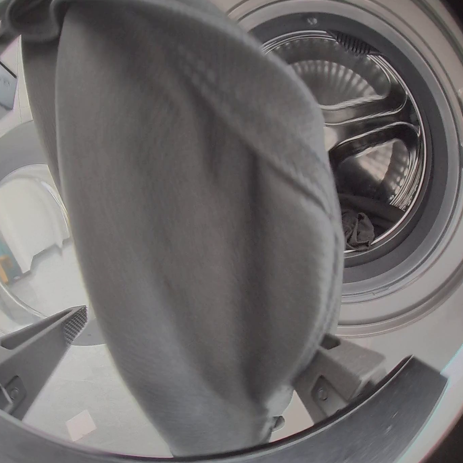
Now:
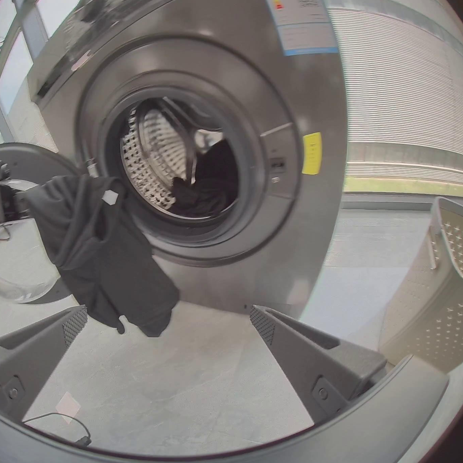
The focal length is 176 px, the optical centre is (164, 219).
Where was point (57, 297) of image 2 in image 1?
[88, 342]
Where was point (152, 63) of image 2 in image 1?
out of view
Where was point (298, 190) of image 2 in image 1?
out of view
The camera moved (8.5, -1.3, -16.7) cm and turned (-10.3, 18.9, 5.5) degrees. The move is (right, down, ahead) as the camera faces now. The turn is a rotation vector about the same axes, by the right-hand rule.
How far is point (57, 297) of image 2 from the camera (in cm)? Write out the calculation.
Same point in image 1: (88, 342)
Lens distortion: too large to triangulate
Estimated depth ≈ 44.0 cm
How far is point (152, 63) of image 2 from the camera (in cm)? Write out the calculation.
Same point in image 1: out of view, so can't triangulate
Estimated depth ≈ 19.8 cm
